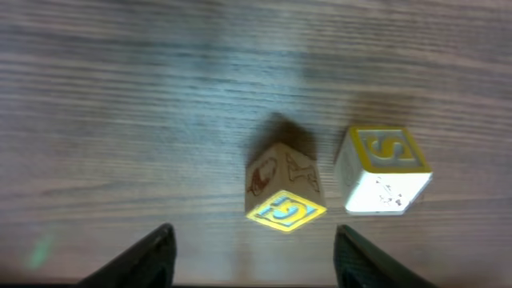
Q: Pushing it toward the image centre, which direction does the cream number block @ (382, 172) go: left or right?
A: Left
Q: In this photo, which edge of the yellow-faced block @ (285, 202) faces toward the cream number block @ (382, 172): right or left?
A: Right
